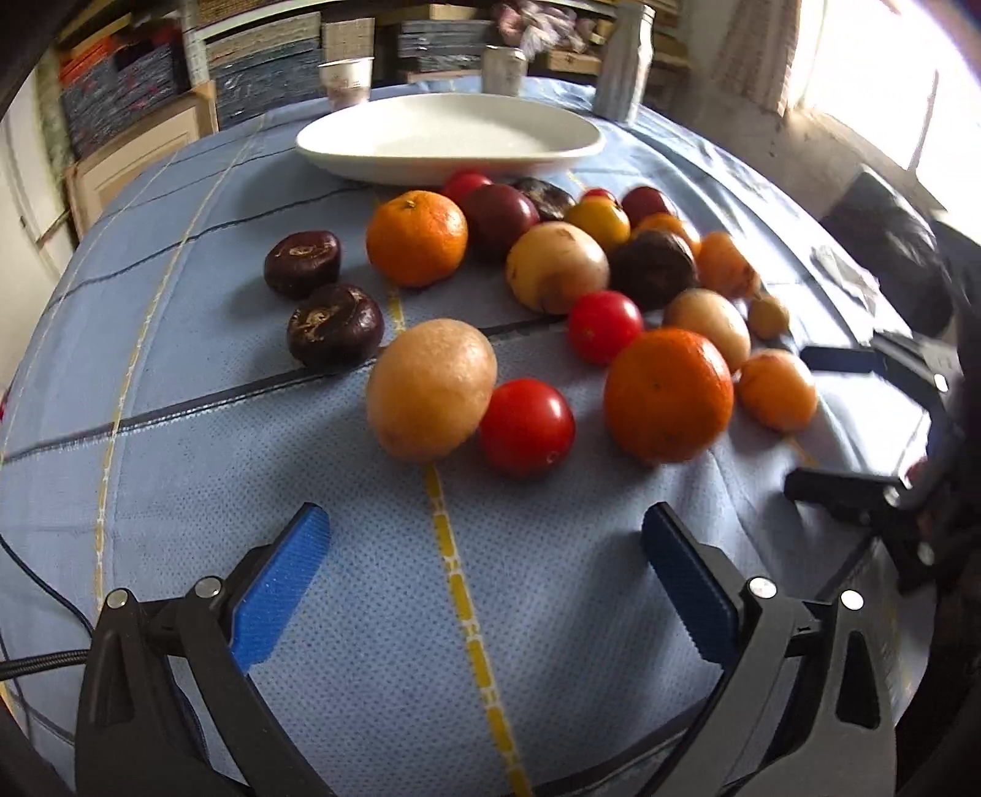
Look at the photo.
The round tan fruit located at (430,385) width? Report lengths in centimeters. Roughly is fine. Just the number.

4

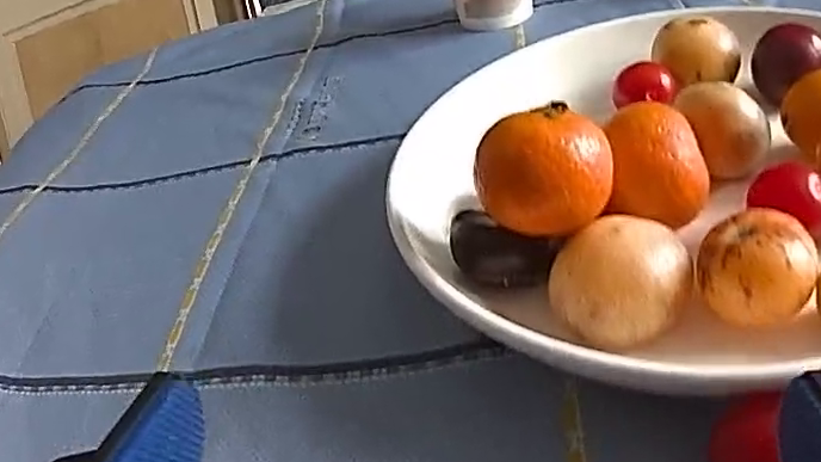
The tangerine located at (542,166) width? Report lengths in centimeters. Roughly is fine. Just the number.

4

